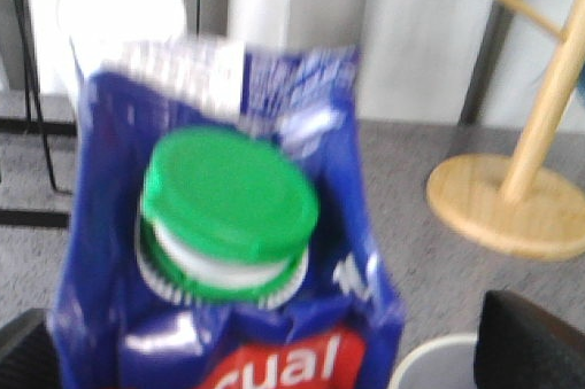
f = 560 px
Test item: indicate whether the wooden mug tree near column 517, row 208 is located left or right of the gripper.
right
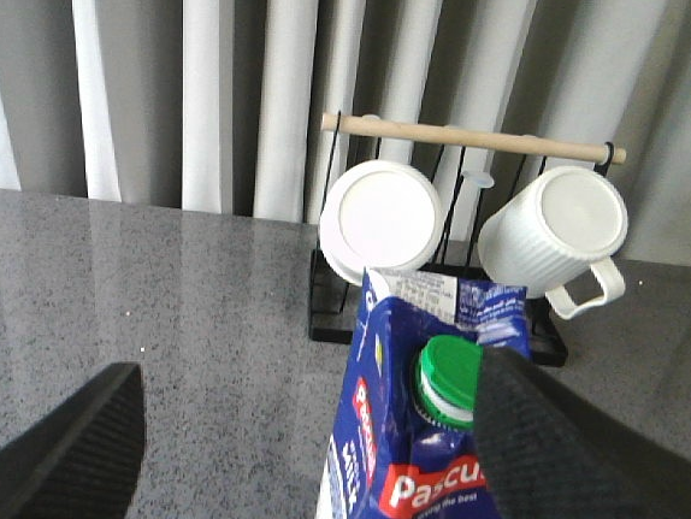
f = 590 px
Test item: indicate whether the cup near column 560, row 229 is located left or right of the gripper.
right
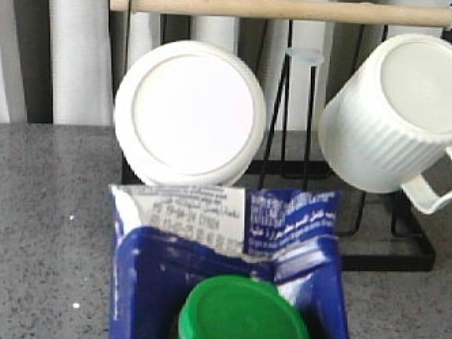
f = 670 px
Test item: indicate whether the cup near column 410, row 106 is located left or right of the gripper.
right
